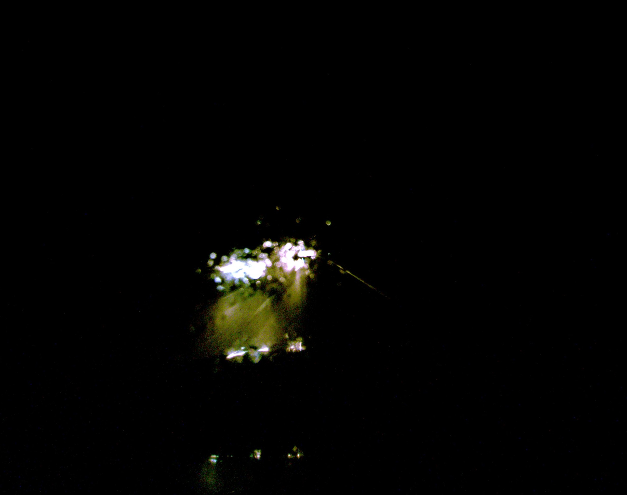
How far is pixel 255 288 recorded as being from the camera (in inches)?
468

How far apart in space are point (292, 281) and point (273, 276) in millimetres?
951

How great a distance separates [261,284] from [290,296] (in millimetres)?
3995

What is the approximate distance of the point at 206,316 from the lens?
5839 millimetres

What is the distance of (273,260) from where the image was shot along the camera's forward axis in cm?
1210

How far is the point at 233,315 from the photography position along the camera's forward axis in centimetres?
599

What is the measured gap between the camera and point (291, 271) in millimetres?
17797

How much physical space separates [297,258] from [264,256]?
28.0m

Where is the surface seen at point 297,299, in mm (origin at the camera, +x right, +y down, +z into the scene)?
(-476, 1580, 7616)

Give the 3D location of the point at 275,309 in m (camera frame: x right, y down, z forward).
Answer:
(-1.01, 1.64, 6.59)

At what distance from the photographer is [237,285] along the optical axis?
1169cm

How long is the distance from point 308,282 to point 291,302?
4.68m

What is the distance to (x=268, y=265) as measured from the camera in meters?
12.3

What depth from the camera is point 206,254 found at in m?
42.2

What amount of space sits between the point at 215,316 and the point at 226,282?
20.3 ft

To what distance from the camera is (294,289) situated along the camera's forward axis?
31.6 feet

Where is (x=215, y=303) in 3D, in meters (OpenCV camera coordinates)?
(-2.82, 1.60, 7.09)

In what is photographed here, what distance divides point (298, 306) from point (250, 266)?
5797mm
